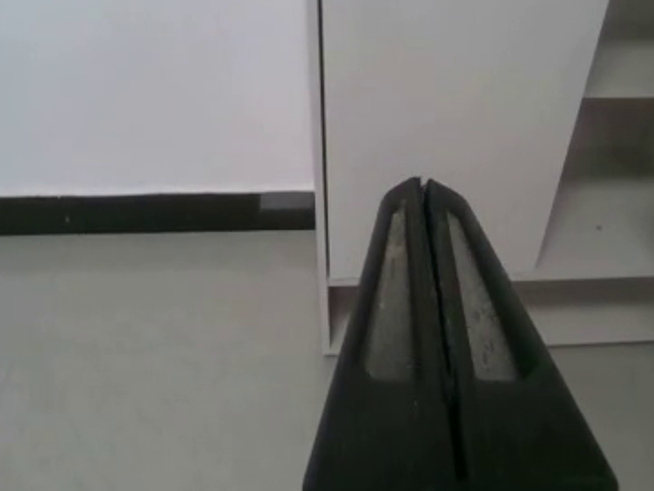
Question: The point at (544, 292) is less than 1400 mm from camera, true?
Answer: Yes.

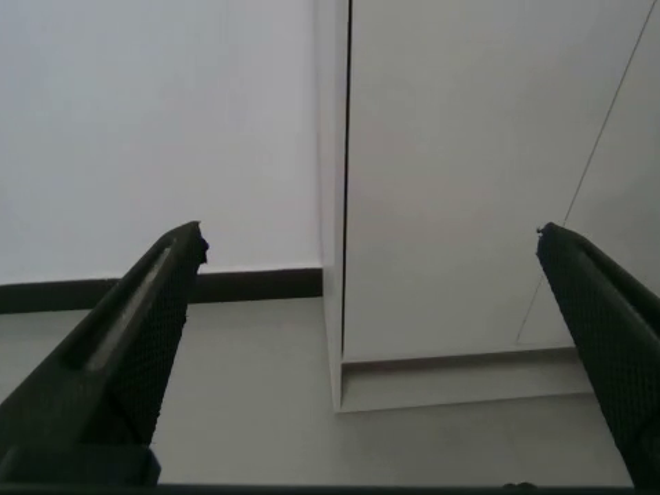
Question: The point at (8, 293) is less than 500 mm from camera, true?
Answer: No.

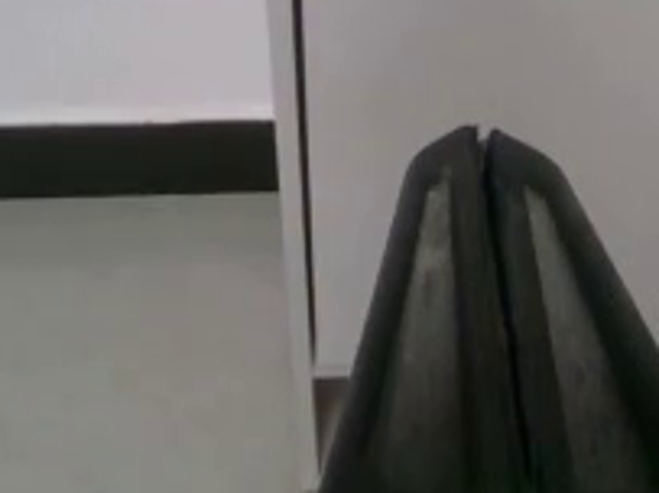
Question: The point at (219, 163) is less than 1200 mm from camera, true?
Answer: Yes.

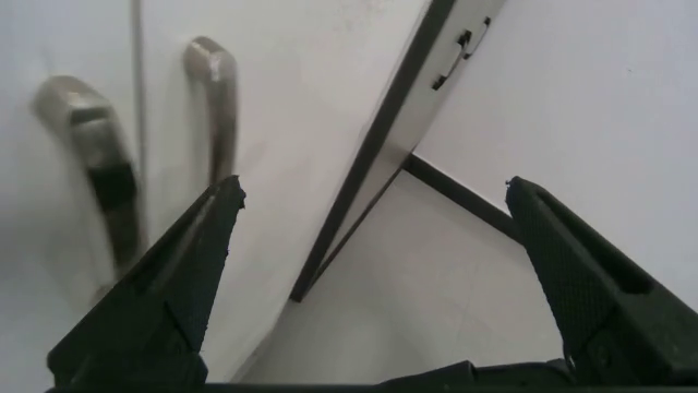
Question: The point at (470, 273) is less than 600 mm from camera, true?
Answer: No.

